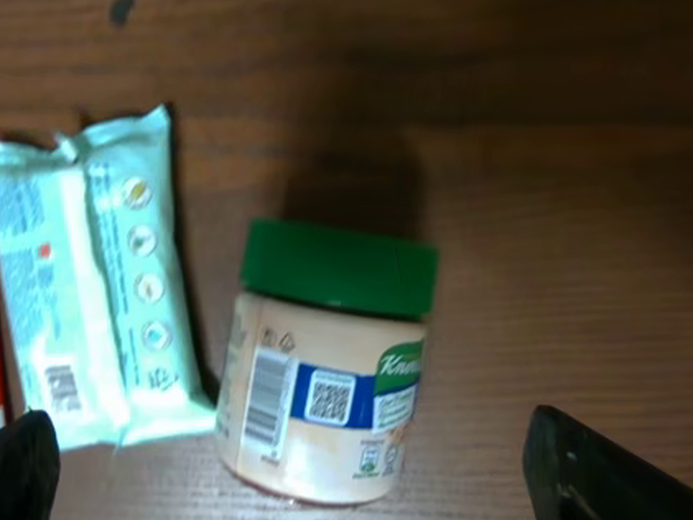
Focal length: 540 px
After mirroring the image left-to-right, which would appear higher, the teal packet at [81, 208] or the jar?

The teal packet.

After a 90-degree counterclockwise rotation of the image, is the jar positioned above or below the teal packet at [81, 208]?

Above.

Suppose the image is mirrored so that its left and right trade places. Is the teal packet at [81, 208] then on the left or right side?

Right.

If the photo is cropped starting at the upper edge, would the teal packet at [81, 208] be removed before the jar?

Yes.

